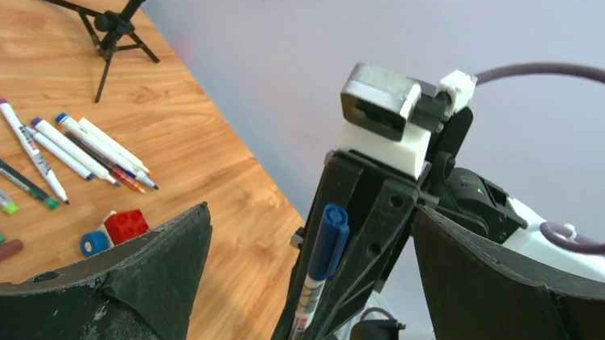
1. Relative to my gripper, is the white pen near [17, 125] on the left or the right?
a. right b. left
b
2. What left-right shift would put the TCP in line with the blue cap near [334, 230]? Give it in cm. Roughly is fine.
Right by 1 centimeter.
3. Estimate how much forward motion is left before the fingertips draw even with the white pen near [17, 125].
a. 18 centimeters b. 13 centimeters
a
